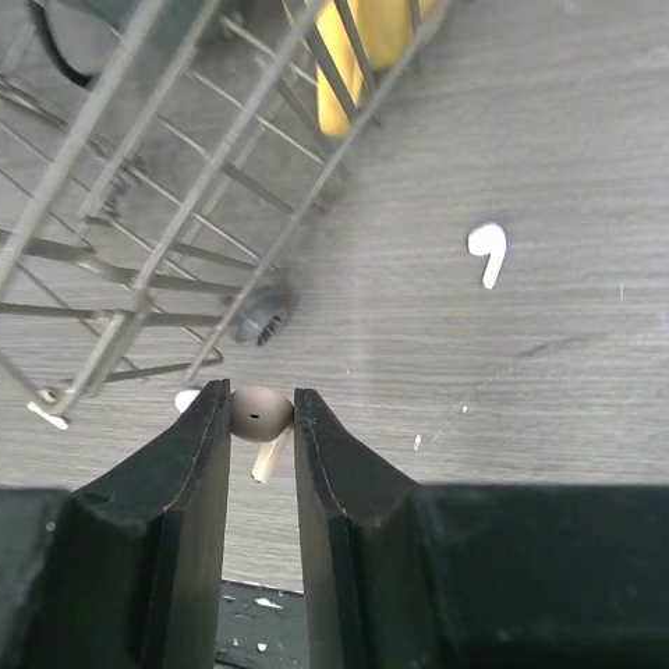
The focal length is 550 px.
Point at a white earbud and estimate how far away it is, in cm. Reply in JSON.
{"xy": [487, 240], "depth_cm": 27.2}
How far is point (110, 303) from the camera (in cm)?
35.9
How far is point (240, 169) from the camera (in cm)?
32.5
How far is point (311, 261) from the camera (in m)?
0.31
